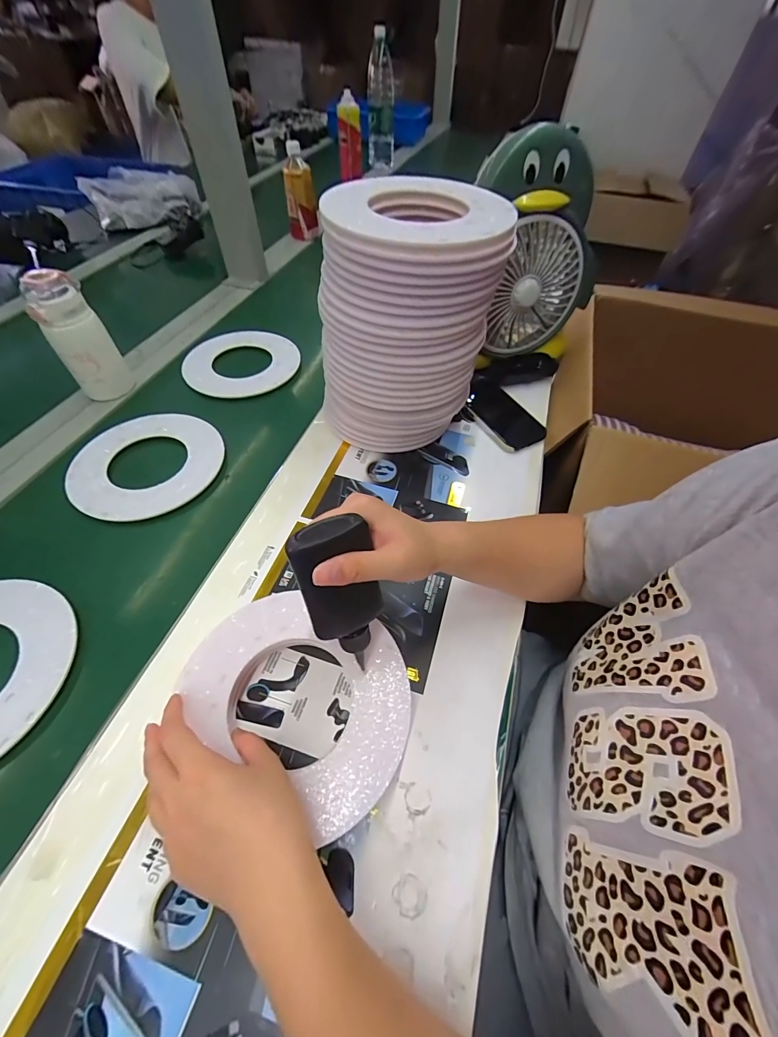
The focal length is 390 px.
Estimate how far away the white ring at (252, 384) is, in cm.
67.1
